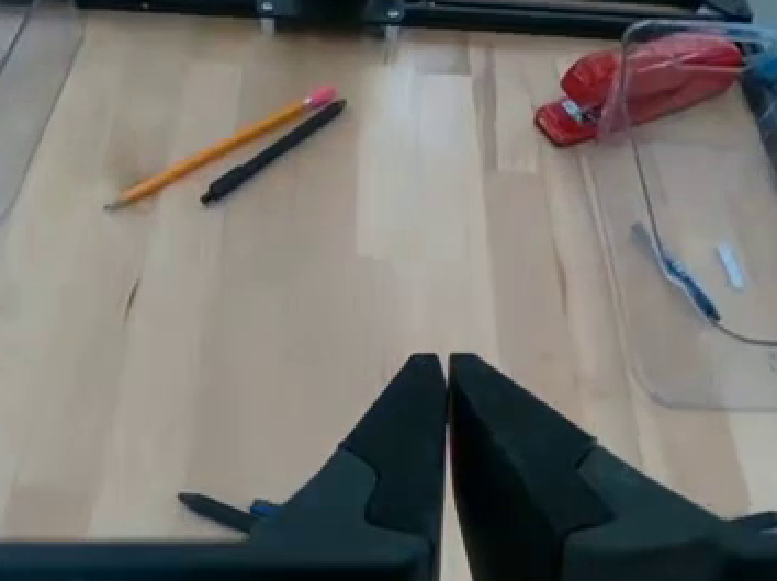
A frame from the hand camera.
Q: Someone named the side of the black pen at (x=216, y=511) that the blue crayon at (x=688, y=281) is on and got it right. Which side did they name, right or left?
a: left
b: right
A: b
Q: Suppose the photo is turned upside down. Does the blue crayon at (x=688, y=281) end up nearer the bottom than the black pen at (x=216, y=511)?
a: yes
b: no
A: a
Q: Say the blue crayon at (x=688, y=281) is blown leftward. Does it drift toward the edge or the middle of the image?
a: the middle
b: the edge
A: a
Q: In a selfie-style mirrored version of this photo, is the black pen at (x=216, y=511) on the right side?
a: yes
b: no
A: a
